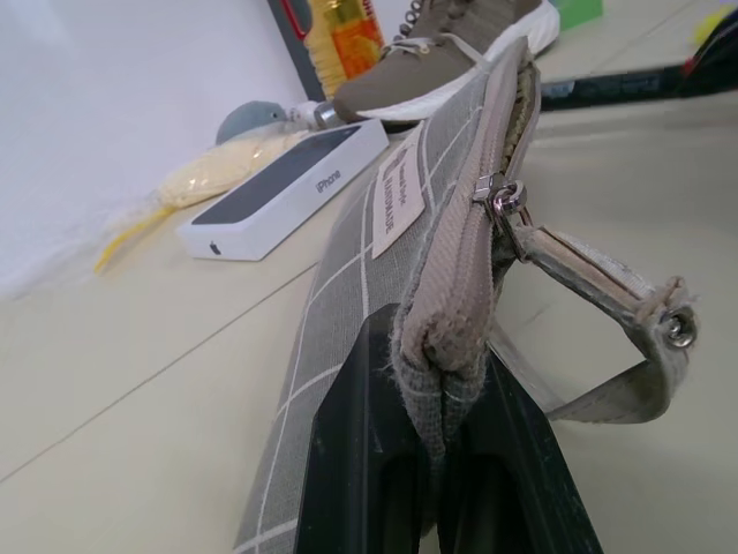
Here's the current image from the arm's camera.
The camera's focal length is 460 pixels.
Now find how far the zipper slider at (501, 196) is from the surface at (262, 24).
Approx. 86.1 cm

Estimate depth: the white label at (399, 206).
Approx. 13.6 cm

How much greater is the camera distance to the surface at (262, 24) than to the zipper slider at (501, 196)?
Approx. 71.6 cm

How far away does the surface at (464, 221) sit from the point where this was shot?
Approx. 7.5 cm

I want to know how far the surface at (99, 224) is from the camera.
Approx. 56.9 cm

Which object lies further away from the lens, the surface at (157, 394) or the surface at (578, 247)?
The surface at (157, 394)

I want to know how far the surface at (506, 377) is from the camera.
Approx. 6.7 cm

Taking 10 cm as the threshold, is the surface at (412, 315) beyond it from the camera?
No

